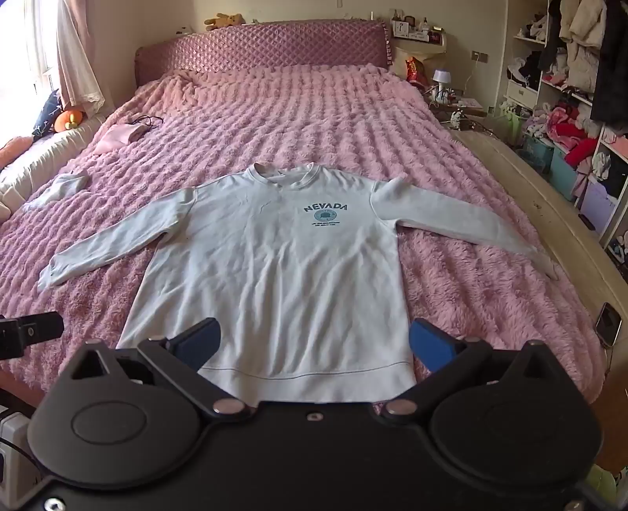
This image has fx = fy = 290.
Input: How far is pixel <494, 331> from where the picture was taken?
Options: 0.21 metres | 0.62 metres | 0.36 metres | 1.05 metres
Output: 0.36 metres
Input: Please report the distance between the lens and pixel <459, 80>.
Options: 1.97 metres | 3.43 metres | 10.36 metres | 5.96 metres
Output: 1.97 metres
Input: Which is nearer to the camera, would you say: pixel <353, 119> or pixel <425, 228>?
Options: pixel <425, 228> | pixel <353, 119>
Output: pixel <425, 228>
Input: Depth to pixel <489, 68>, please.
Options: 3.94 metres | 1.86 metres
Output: 1.86 metres
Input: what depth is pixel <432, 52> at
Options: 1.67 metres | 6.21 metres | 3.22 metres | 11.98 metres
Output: 1.67 metres
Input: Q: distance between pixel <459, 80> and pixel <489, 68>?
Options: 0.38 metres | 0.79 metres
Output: 0.38 metres
